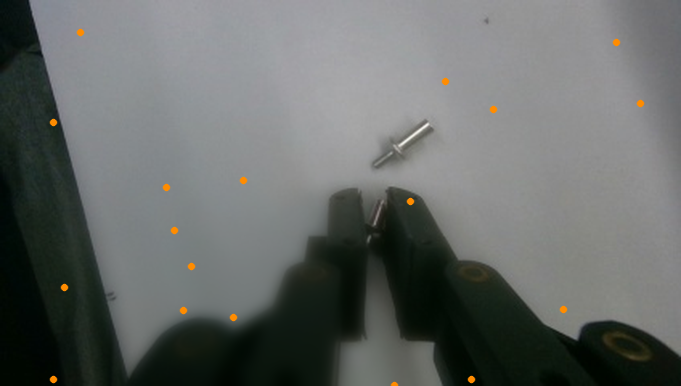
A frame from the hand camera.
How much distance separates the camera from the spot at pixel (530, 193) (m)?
0.111m
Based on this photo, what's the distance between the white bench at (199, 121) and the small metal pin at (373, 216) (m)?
0.063m
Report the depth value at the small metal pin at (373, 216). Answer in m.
0.099m
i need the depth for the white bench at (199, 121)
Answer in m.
0.111m
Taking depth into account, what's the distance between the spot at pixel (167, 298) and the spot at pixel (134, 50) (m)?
0.080m
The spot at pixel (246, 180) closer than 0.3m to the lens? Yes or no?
yes
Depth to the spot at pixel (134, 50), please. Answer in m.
0.112m
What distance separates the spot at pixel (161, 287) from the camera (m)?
0.111m
